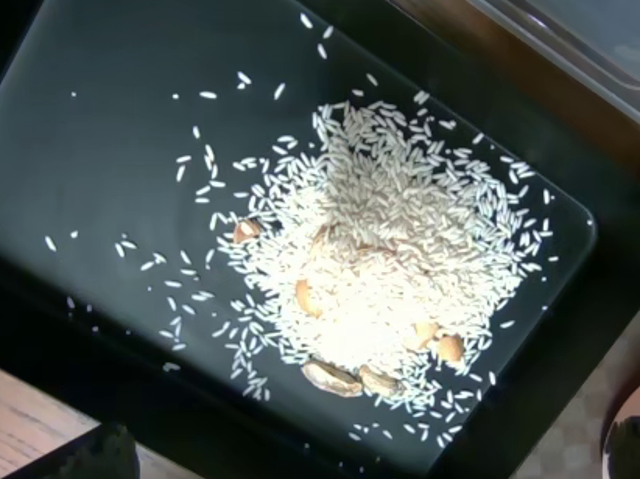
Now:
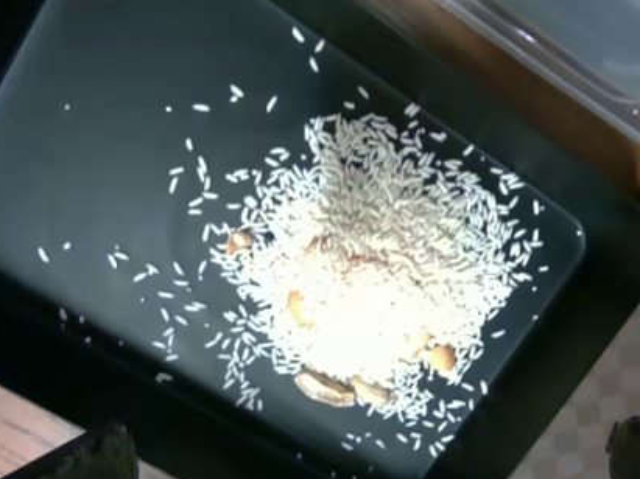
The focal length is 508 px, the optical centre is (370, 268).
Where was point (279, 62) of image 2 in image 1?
[286, 50]
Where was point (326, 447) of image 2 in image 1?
[333, 437]
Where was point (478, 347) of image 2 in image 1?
[487, 338]
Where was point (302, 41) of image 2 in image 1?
[310, 27]
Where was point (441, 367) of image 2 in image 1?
[449, 358]
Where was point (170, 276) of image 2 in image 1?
[177, 265]
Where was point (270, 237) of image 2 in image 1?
[277, 226]
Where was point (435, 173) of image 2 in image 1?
[444, 162]
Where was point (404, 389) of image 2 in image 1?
[411, 380]
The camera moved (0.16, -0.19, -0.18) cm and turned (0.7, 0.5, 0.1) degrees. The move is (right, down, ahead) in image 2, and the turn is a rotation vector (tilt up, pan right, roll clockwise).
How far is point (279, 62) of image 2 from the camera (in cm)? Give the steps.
Same point in image 1: (286, 50)
Lens distortion: small
Corrected for the turn = (286, 50) rotated by (-0.7, -0.5, -0.1) degrees = (282, 57)
Disparity in y = 57 - 62 = -5 px, too small to triangulate
Depth by eye ~ 20.7 cm
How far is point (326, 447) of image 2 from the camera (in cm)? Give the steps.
Same point in image 1: (333, 437)
Lens distortion: small
Corrected for the turn = (333, 437) rotated by (-0.7, -0.5, -0.1) degrees = (329, 444)
Disparity in x = 329 - 326 = 3 px, too small to triangulate
Depth by eye ~ 23.9 cm
